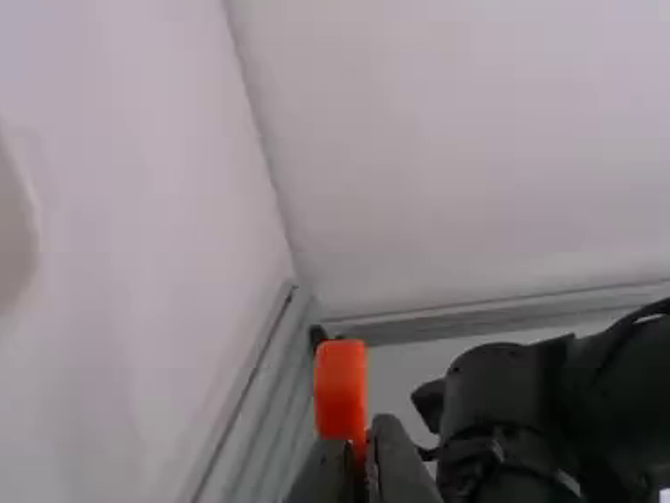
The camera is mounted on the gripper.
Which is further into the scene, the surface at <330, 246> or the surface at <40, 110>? the surface at <330, 246>
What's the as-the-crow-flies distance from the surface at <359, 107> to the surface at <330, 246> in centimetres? 20.6 centimeters
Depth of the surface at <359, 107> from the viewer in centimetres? 91.5 centimeters
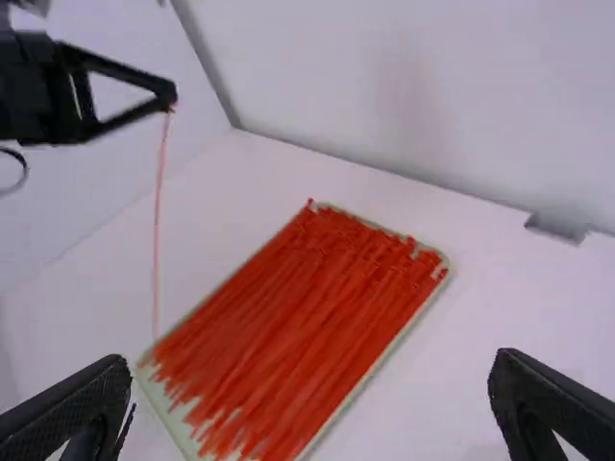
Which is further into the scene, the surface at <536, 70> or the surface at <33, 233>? the surface at <33, 233>
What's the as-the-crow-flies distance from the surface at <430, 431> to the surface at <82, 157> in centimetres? 75.7 centimeters
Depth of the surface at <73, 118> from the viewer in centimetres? 24.4 centimeters
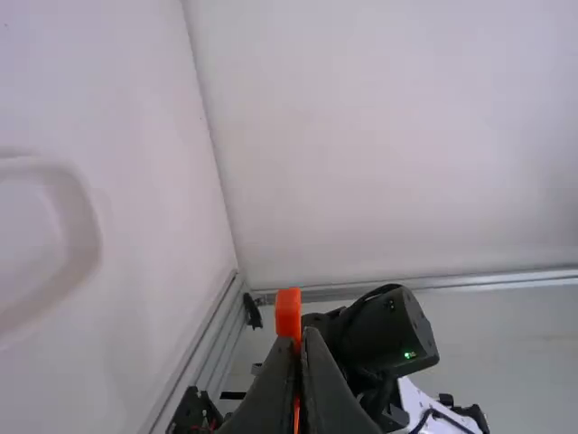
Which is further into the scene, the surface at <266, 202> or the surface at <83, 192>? the surface at <266, 202>
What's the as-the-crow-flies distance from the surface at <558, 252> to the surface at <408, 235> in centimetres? 40.3 centimeters
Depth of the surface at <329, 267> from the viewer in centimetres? 100.0 centimeters
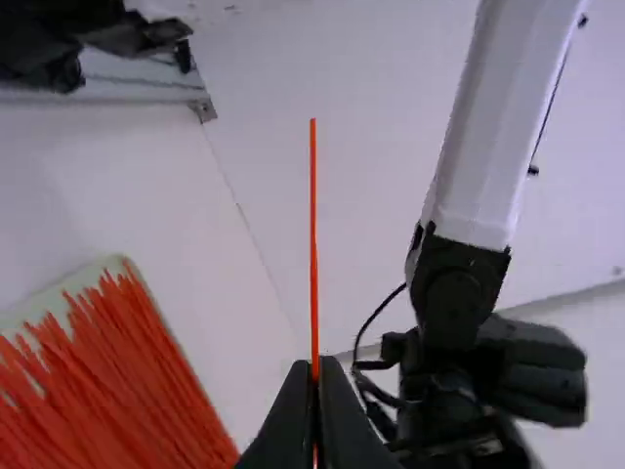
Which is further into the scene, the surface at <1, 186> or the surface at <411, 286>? the surface at <1, 186>
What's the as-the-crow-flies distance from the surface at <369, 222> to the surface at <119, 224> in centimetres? 50.5 centimeters
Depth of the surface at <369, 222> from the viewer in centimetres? 82.3 centimeters
